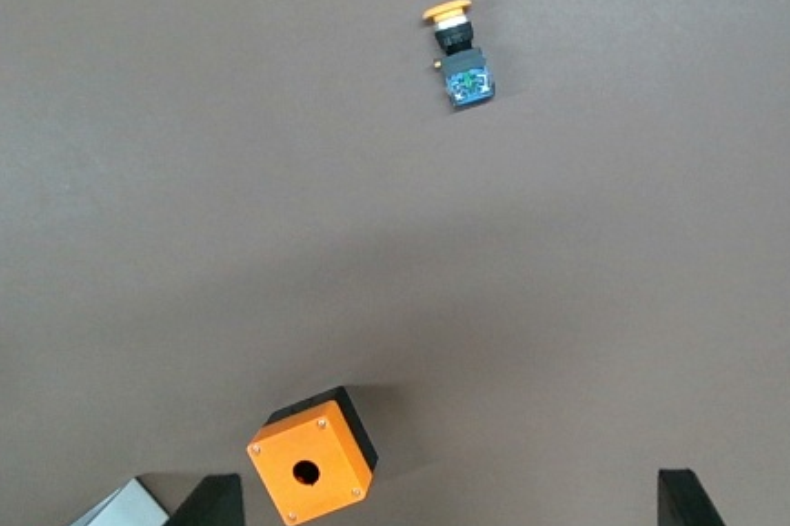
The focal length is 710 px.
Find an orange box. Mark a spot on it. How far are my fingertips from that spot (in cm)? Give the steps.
Where the fingertips would meet: at (451, 484), depth ≈ 16.4 cm
Orange box: at (313, 454), depth ≈ 55.3 cm
Ahead = object depth - fingertip depth = 55.3 - 16.4 = 38.9 cm
Right of the fingertips ≈ -13.4 cm
Down from the fingertips ≈ 11.8 cm
Distance = √(ahead² + right² + down²) = √(38.9² + (-13.4)² + 11.8²) = 42.8 cm
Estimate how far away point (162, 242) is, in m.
0.589
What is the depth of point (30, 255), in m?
0.593
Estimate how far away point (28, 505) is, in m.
0.631
